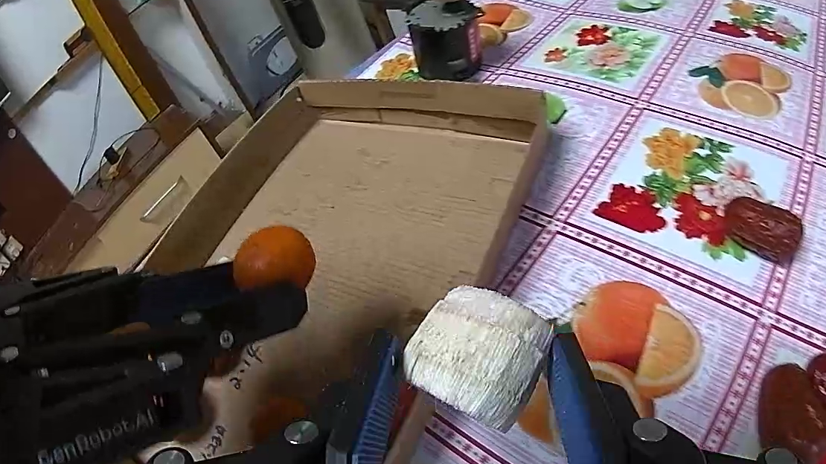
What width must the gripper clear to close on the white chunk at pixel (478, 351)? 3.2cm.
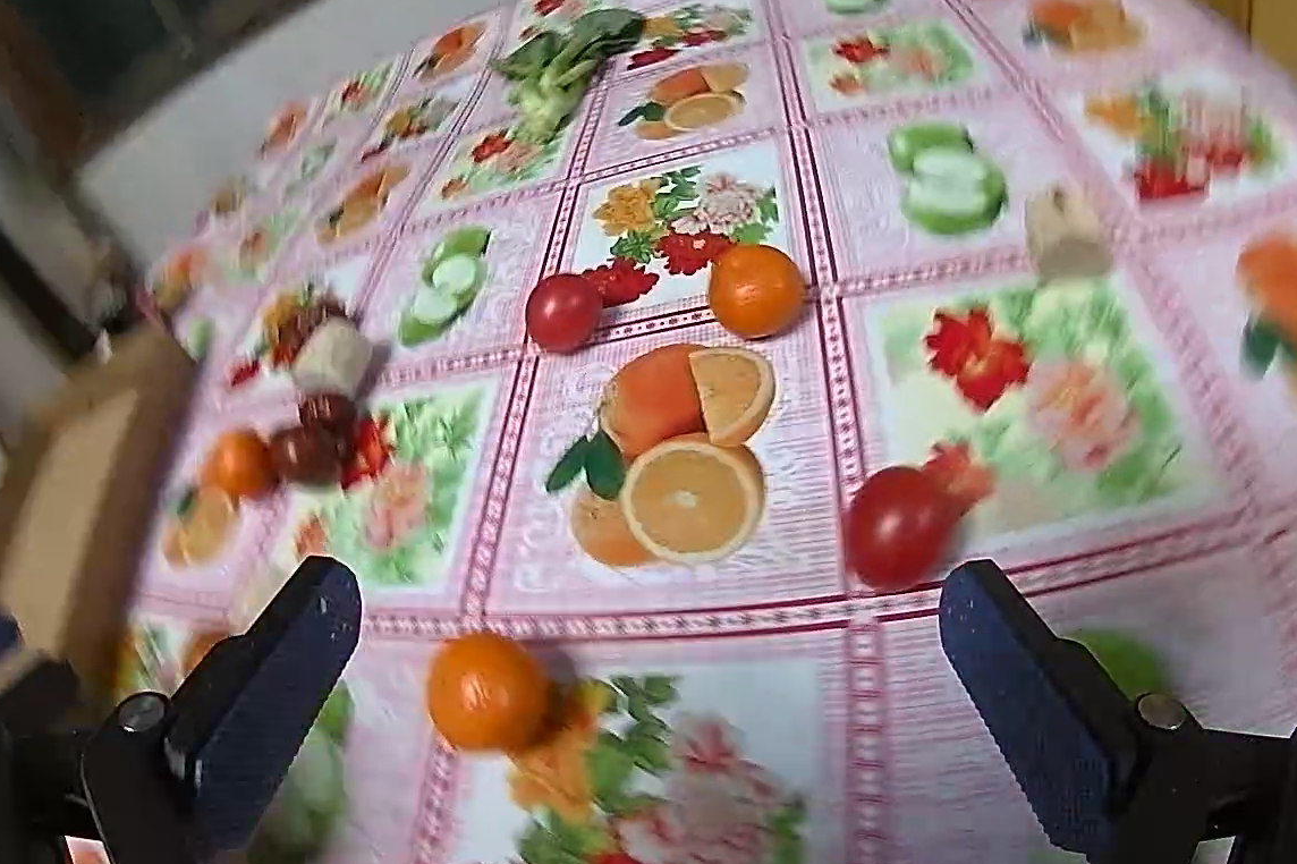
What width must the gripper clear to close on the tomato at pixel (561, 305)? 2.9cm.
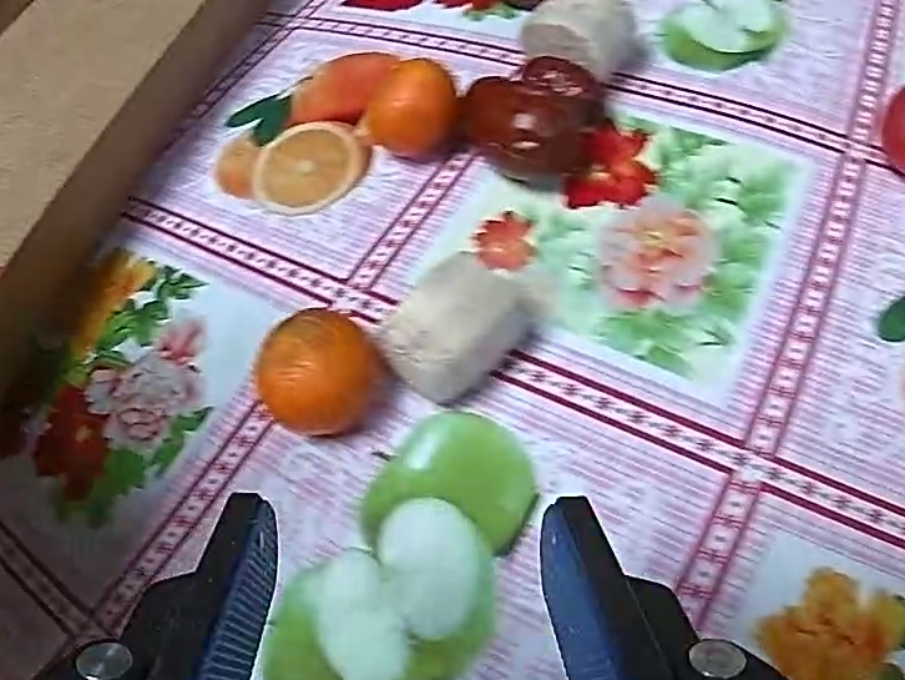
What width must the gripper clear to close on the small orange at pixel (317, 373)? 3.1cm.
